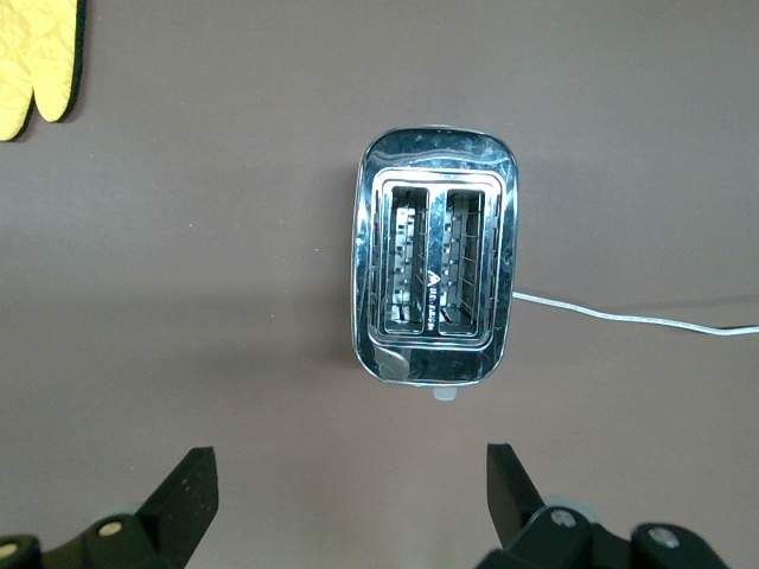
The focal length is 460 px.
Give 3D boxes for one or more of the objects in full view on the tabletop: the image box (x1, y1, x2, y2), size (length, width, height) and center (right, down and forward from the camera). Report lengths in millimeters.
silver toaster: [351, 126, 517, 390], [240, 150, 185], [53, -33, 521] mm

